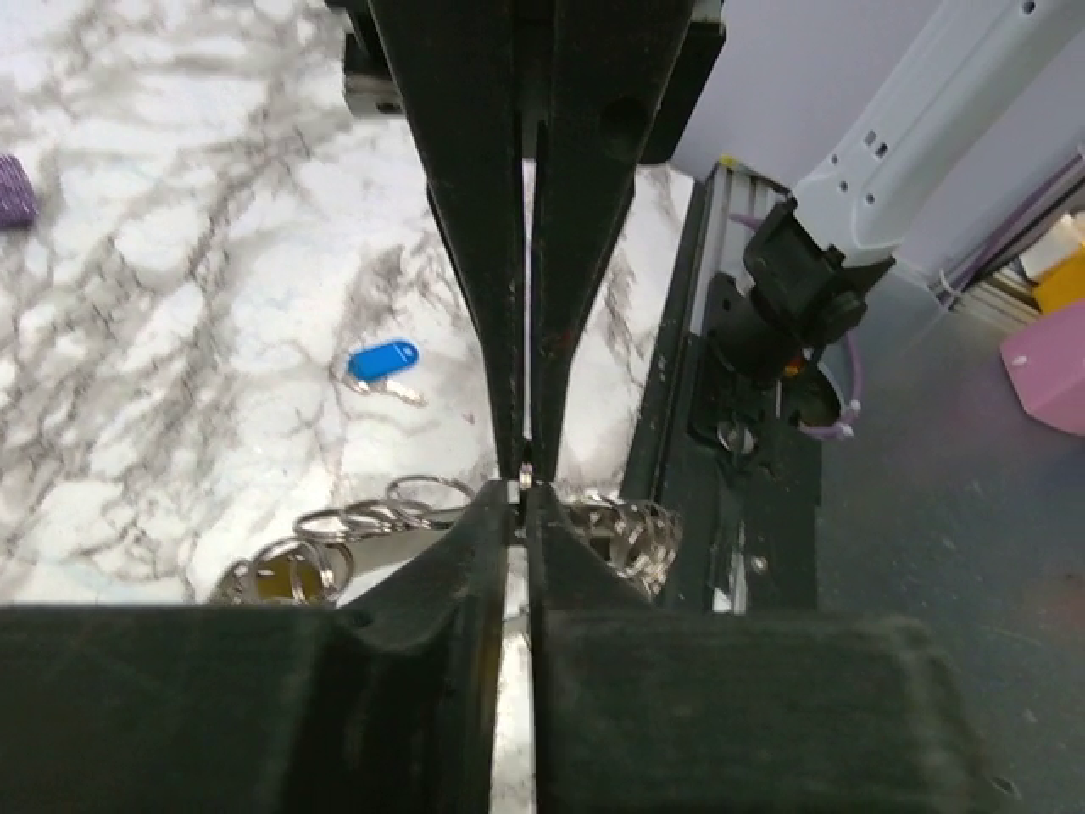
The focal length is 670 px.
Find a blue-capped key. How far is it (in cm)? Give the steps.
Position in the image: (375, 363)
Edges: (348, 372), (417, 349)
Apparent span = √((417 − 348)² + (372 − 349)²) = 73 px
Actual span ≈ 4.7 cm
Depth = focal length × actual span / apparent span = 670 × 4.7 / 73 = 43.1 cm
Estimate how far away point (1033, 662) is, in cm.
48.2
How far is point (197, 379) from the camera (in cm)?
37.2
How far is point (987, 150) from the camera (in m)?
0.646
